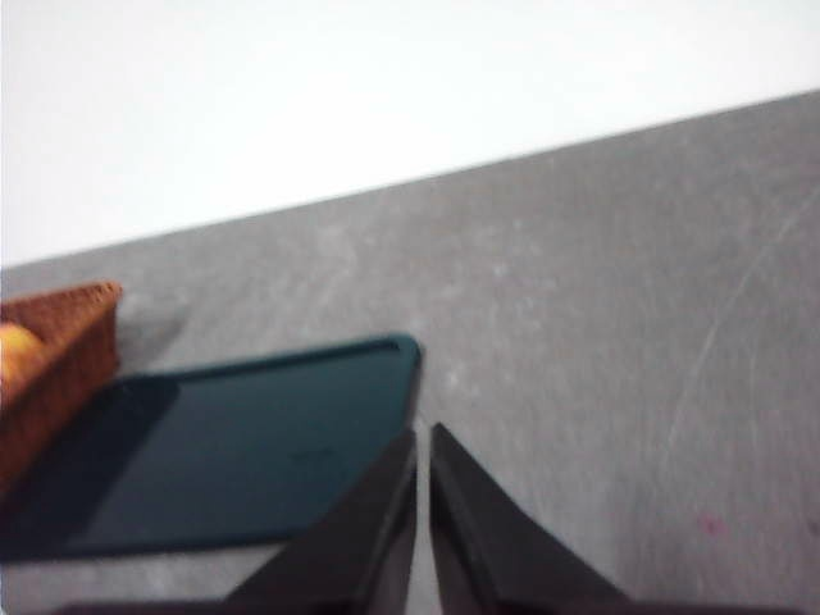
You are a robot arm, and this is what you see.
Need depth of the basket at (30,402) from the camera. Answer in a sentence. -> Its depth is about 15.7 inches.
Horizontal alignment with the basket requires moving which way, left or right? Answer in a sentence. -> I'd say left.
